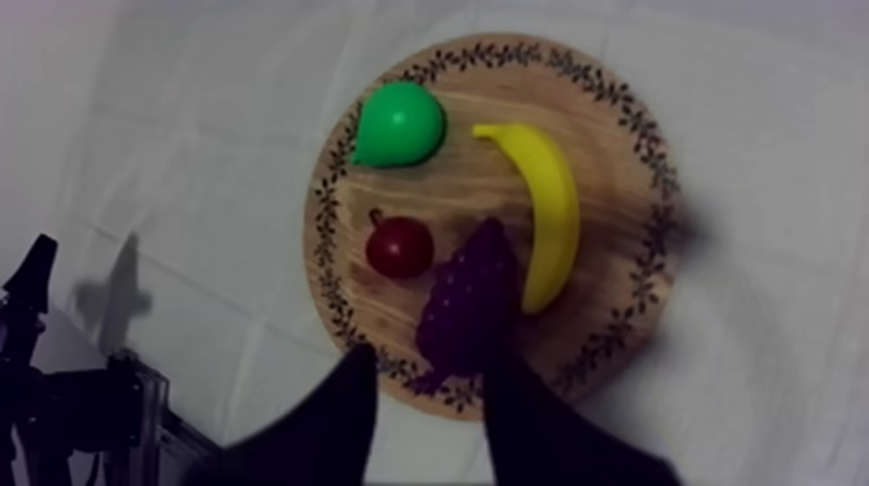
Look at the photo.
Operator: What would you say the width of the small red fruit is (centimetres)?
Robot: 4.9 centimetres.
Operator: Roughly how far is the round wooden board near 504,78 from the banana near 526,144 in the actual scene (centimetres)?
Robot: 7.6 centimetres.
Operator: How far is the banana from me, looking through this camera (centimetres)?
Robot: 34.5 centimetres.
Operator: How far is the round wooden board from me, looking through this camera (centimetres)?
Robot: 38.6 centimetres.
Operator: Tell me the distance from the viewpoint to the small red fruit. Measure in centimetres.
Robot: 36.1 centimetres.
